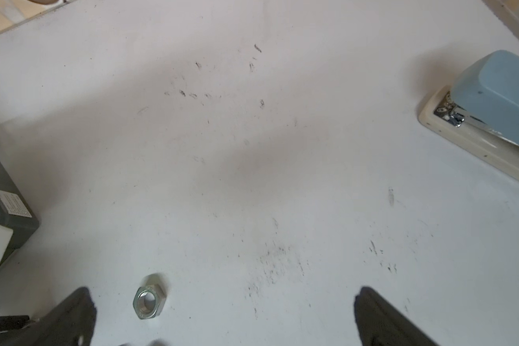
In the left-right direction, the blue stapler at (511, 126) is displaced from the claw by 8 inches right.
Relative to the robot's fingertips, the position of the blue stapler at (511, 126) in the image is higher.
